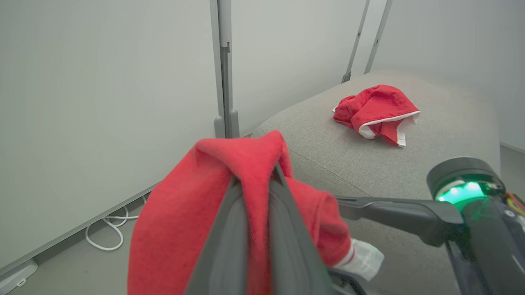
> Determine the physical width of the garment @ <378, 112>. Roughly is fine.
approximately 15 centimetres
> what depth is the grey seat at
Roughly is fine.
approximately 41 centimetres
